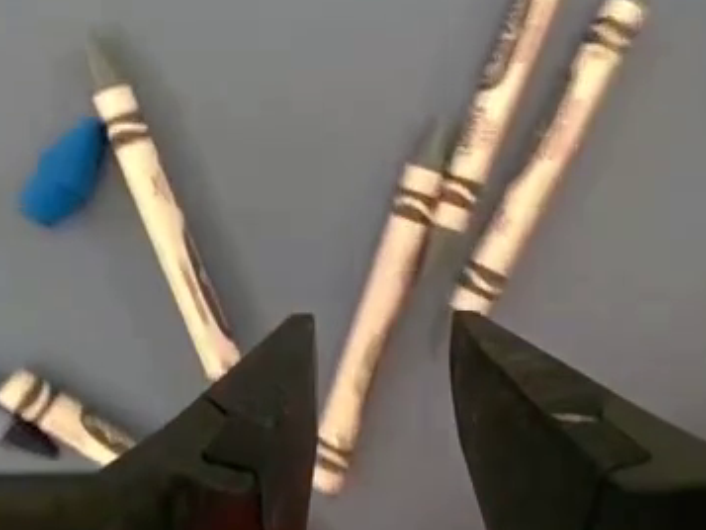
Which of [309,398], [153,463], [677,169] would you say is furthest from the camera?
[677,169]

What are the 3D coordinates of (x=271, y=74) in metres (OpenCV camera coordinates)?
(-0.018, -0.042, 0.139)

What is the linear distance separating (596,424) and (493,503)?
0.026m

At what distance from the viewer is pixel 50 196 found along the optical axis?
0.128 m

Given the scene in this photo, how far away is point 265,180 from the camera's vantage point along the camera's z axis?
0.142 meters

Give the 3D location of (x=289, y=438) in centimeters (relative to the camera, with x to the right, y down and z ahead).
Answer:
(-0.7, 2.0, 7.4)

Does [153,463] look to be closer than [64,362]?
Yes

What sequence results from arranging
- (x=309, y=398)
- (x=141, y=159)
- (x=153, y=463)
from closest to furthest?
(x=153, y=463) < (x=309, y=398) < (x=141, y=159)

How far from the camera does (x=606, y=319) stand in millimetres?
157

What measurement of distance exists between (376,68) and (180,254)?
0.194ft

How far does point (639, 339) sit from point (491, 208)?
1.97 inches

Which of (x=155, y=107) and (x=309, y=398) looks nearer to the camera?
(x=309, y=398)

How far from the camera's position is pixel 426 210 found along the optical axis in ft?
0.467

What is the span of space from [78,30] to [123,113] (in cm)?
2.2

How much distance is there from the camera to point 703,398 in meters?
0.164

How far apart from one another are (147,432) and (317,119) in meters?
0.082

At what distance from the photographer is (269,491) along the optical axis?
6.4cm

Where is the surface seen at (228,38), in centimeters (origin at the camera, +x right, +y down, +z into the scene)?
(-2.7, -4.9, 13.6)

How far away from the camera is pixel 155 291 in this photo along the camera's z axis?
0.143 meters

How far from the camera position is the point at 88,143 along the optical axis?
130mm

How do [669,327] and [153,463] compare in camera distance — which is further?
[669,327]

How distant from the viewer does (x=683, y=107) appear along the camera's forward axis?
0.151 meters
